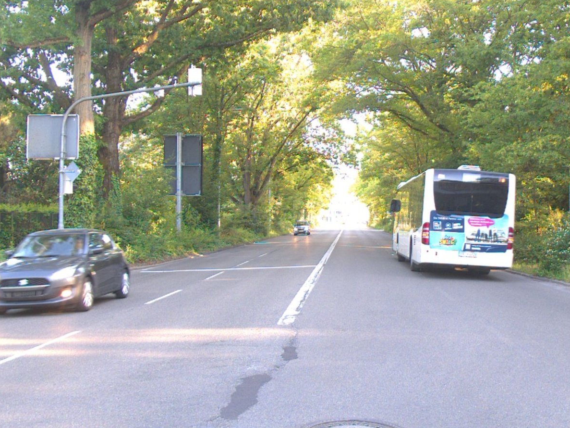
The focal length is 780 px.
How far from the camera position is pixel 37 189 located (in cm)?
5077

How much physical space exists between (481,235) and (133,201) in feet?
55.1

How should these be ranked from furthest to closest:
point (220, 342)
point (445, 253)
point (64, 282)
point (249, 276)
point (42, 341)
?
point (249, 276) > point (445, 253) > point (64, 282) > point (42, 341) > point (220, 342)

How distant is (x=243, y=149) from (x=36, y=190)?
18870 millimetres

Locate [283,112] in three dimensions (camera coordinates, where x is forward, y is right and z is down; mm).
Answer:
(67934, -99, -8420)

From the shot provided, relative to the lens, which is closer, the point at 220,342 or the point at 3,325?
the point at 220,342

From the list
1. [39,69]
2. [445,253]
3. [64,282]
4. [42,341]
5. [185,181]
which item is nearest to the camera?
[42,341]

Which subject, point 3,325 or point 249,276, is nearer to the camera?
point 3,325

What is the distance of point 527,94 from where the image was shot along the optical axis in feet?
93.3

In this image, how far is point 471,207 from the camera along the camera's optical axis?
20.1m

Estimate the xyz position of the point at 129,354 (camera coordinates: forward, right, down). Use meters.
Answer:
(9.34, -1.82, 1.57)

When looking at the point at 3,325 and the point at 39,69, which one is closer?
the point at 3,325

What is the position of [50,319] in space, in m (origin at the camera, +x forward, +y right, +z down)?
(13.64, -3.98, 1.70)

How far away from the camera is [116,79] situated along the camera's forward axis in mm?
31125

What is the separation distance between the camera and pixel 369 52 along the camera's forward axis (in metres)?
37.1

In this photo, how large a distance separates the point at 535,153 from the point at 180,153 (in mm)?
20522

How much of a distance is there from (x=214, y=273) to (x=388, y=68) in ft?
60.1

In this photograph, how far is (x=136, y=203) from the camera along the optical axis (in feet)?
107

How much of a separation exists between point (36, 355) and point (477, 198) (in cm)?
1338

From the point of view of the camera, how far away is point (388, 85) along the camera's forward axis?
39789 millimetres

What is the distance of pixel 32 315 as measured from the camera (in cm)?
1421

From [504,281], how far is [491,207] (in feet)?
6.61

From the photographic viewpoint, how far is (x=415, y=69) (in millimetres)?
45107
